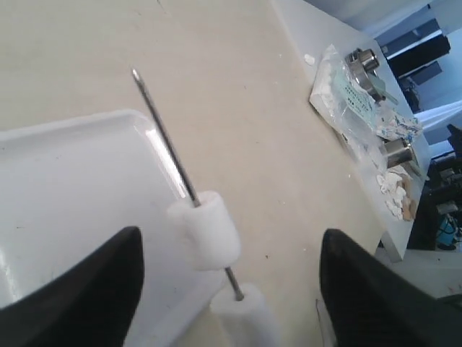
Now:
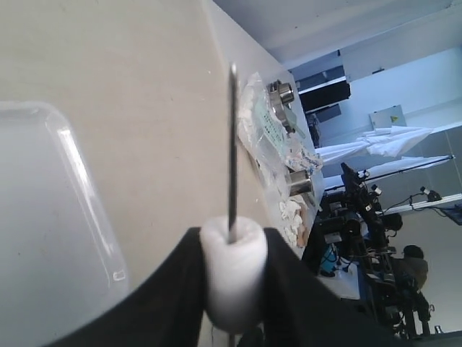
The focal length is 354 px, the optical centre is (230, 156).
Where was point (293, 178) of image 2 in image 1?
[389, 148]
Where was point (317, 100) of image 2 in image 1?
[410, 62]
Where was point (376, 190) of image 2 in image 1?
out of view
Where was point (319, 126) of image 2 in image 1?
[417, 89]
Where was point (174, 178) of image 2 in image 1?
[257, 162]
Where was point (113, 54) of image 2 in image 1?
[184, 56]
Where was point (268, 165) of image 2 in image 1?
[357, 137]
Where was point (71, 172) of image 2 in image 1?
[162, 166]
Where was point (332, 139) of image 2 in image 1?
[436, 101]
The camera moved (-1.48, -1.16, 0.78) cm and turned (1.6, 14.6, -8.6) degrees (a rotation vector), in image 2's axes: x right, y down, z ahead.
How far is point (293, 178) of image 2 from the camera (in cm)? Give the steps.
Same point in image 1: (389, 148)
Lens distortion: small
Without the rotation = (389, 148) rotated by (-1.6, -14.6, 8.6) degrees = (289, 174)
Parallax in x = 289 − 293 = -4 px, too small to triangulate
Estimated depth ≈ 106.9 cm
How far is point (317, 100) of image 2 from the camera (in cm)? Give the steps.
Same point in image 1: (410, 62)
Lens distortion: small
Without the rotation = (410, 62) rotated by (-1.6, -14.6, 8.6) degrees = (317, 99)
Parallax in y = 99 − 100 = -1 px, too small to triangulate
Estimated depth ≈ 540.5 cm
